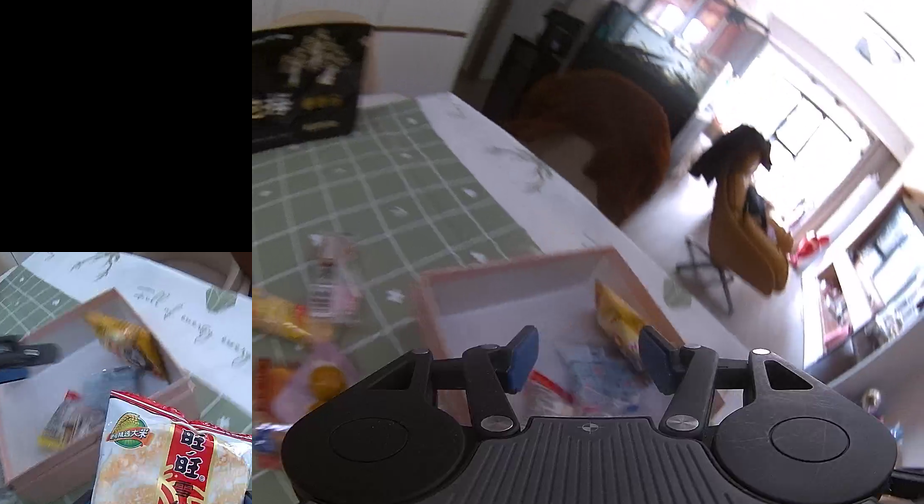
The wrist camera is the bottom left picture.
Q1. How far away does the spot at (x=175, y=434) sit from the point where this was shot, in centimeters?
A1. around 12.1 cm

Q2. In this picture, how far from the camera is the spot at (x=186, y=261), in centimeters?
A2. around 106.3 cm

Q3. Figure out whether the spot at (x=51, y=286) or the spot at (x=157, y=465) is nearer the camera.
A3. the spot at (x=157, y=465)

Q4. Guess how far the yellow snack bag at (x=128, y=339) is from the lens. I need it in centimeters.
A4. around 31.9 cm

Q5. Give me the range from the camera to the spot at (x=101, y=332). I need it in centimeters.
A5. around 34.4 cm

